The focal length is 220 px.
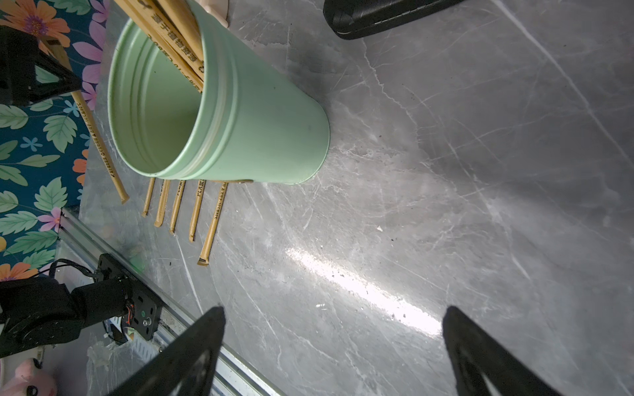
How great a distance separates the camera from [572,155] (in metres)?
0.175

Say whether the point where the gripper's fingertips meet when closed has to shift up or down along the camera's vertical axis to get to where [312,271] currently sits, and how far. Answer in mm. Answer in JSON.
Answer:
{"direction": "down", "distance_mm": 38}

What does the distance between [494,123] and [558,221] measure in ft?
0.292

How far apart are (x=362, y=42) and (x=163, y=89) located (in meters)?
0.197

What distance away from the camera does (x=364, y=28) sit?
8.77 inches

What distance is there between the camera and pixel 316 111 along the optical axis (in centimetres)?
23.9

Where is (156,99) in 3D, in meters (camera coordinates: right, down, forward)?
(-0.135, -0.069, 0.175)

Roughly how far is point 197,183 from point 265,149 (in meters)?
0.237

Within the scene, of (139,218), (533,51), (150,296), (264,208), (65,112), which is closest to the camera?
(533,51)

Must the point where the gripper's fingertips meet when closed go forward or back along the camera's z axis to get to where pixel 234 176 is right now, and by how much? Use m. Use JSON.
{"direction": "forward", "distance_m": 0.078}

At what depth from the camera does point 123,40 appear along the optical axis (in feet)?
0.484

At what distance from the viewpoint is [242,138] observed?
5.72 inches

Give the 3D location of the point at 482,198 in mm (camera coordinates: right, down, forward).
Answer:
(138, 5, 198)

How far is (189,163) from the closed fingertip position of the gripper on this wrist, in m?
0.111

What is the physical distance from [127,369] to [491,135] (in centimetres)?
67.0

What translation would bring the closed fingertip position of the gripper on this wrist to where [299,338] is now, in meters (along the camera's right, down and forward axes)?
(-0.034, 0.117, 0.177)

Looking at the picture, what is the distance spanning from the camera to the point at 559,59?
0.585 ft

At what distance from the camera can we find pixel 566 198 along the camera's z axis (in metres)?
0.176

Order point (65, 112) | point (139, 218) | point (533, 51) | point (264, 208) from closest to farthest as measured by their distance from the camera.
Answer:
point (533, 51) < point (264, 208) < point (139, 218) < point (65, 112)

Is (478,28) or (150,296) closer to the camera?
(478,28)

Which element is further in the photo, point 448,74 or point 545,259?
point 448,74

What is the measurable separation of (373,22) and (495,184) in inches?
7.14

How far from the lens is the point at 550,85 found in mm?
180

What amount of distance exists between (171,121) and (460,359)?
9.25 inches

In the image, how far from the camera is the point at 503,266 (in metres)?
0.192

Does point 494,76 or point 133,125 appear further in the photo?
point 494,76

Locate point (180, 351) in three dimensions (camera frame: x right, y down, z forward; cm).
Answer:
(-5.0, 5.0, 7.5)
